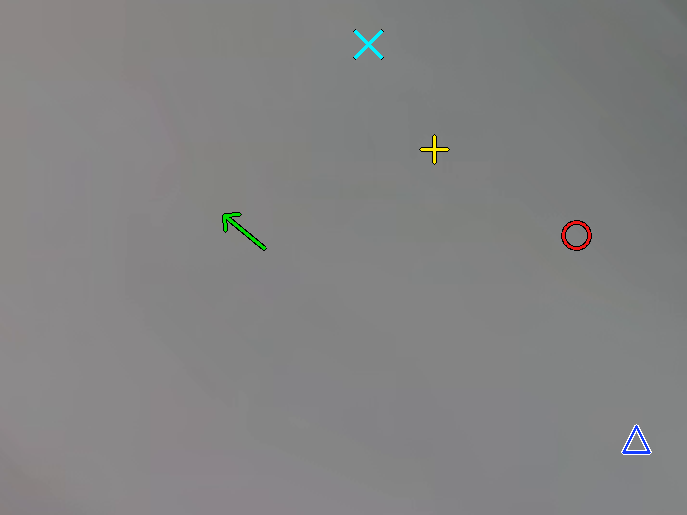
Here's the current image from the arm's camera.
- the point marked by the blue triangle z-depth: 63.7 cm
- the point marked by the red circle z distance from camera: 71.5 cm
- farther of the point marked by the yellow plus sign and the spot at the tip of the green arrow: the point marked by the yellow plus sign
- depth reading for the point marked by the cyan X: 69.3 cm
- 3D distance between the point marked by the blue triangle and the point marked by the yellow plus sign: 19.8 cm
